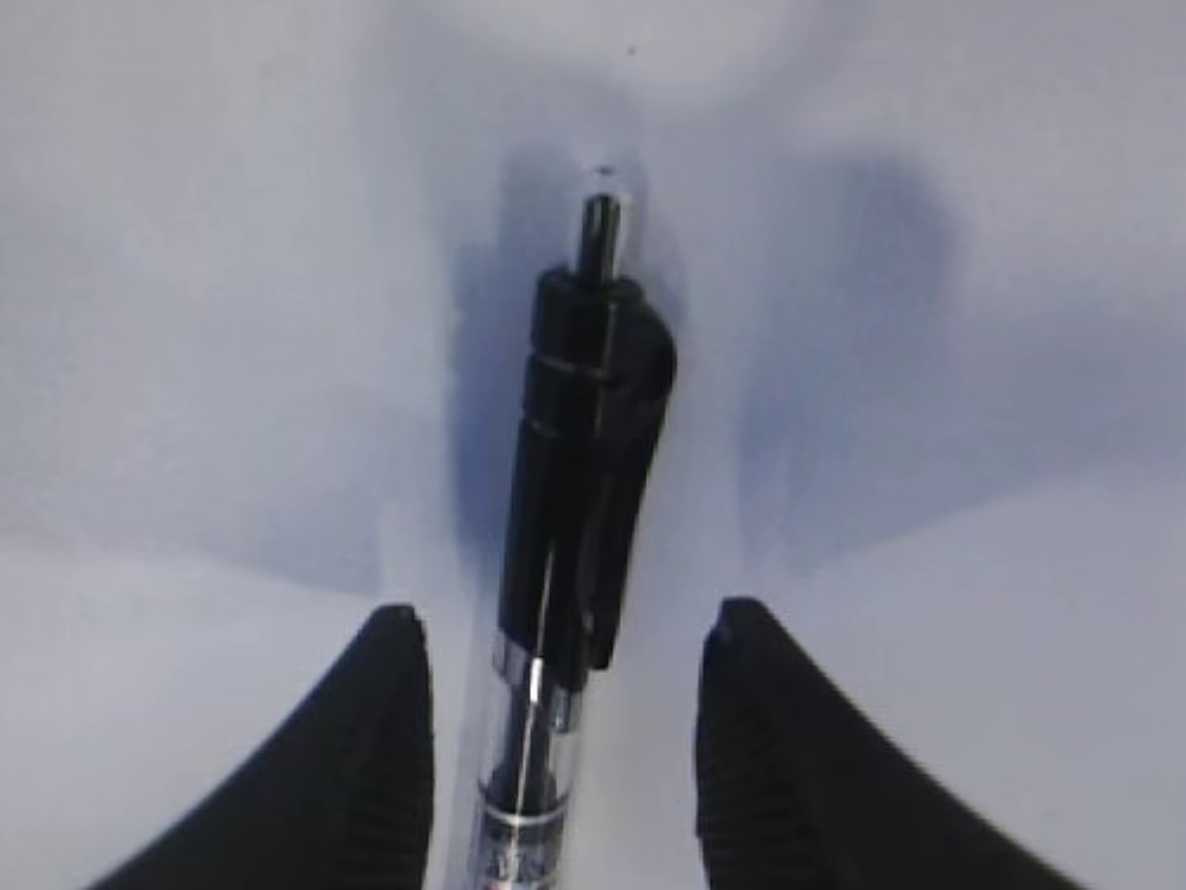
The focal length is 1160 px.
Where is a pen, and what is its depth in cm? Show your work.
Position in the image: (559, 654)
Edge pixels: (500, 593), (622, 609)
Span in pixels = √((622 - 500)² + (609 - 593)²) = 123 px
Real span ≈ 1.5 cm
Depth = focal length × real span / span in pixels = 1160 × 1.5 / 123 = 14.1 cm
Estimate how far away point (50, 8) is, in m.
0.118
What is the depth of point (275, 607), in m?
0.144
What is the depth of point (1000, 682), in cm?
14.5
